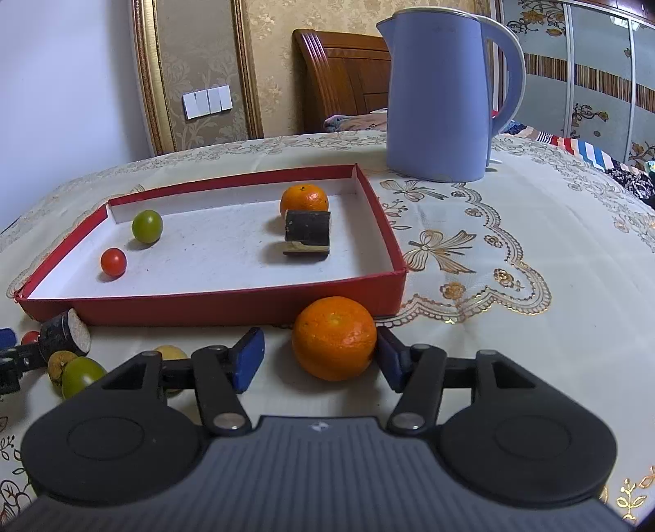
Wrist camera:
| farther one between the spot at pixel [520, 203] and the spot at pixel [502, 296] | The spot at pixel [520, 203]. |
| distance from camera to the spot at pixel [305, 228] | 21.9 centimetres. |
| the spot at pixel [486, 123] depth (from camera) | 32.9 centimetres. |
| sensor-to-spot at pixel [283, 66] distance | 105.3 centimetres. |
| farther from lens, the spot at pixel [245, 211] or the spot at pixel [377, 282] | The spot at pixel [245, 211]. |
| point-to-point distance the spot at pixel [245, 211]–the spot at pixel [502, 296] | 25.5 centimetres. |
